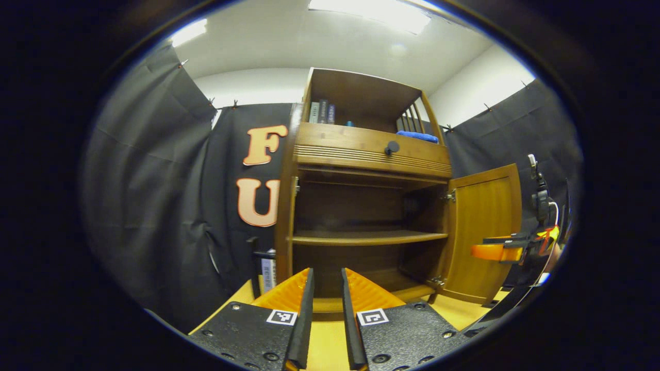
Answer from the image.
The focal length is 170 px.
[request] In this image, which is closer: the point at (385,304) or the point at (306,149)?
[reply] The point at (385,304).
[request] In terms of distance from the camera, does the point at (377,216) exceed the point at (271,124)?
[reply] No.
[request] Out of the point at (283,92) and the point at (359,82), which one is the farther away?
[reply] The point at (283,92).
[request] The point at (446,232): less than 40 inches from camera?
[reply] Yes.
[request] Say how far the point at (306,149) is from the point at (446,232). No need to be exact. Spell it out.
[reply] Twenty-three inches.
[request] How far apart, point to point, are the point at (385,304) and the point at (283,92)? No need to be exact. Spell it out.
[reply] Seventy-five inches.
